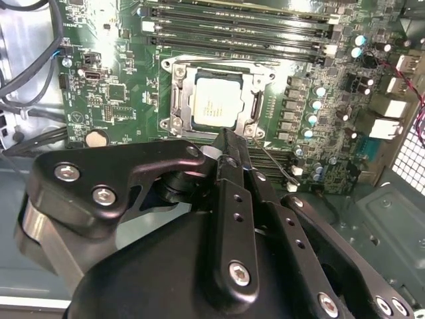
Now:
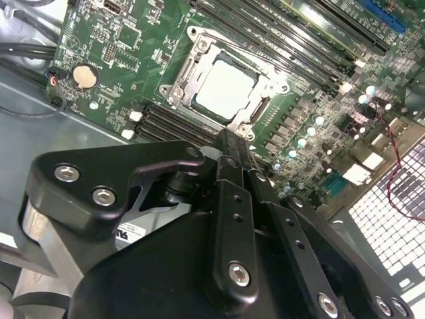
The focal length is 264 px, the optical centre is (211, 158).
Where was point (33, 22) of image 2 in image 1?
[44, 114]
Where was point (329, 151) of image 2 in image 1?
[345, 117]
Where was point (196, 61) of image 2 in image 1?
[180, 88]
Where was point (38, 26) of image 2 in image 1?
[48, 116]
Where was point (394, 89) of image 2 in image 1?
[387, 27]
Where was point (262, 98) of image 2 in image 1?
[255, 94]
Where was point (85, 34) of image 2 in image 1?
[84, 106]
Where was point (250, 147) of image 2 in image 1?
[265, 143]
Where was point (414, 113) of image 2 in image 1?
[422, 41]
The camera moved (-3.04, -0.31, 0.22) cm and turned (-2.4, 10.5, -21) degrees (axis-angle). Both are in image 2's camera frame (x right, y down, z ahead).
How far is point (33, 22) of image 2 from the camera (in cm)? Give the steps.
Match in image 1: (44, 114)
Lens distortion: small
With the camera's turn undone = (44, 114) rotated by (2.4, -10.5, 21) degrees = (0, 20)
Disparity in x = 0 − 33 = -33 px
Pixels from centre = 0 − 211 = -211 px
Depth = (focal length × move right − pixels from centre × move ahead) / disparity = (264 × (-3.04) − (-211) × 0.22) / (-33) = (-802.56 − (-46.42)) / (-33) = -756.14 / (-33) = 22.9 cm
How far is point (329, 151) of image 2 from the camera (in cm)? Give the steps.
Match in image 1: (345, 117)
Lens distortion: small
With the camera's turn undone = (345, 117) rotated by (2.4, -10.5, 21) degrees = (297, 148)
Disparity in x = 297 − 329 = -32 px
Pixels from centre = 297 − 211 = 86 px
Depth = (focal length × move right − pixels from centre × move ahead) / disparity = (264 × (-3.04) − 86 × 0.22) / (-32) = (-802.56 − 18.92) / (-32) = -821.48 / (-32) = 25.7 cm
